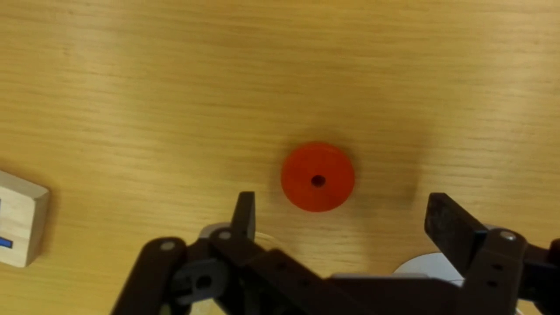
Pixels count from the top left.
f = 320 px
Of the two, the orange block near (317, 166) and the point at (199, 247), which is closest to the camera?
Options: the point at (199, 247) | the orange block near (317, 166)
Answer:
the point at (199, 247)
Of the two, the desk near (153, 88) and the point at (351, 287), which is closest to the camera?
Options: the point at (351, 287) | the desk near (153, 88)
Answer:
the point at (351, 287)
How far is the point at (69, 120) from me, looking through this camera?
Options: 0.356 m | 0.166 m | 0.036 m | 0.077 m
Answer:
0.166 m
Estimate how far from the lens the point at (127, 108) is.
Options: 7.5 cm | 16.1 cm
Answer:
16.1 cm
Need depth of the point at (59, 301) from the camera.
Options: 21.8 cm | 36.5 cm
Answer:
21.8 cm
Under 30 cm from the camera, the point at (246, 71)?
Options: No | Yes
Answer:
Yes
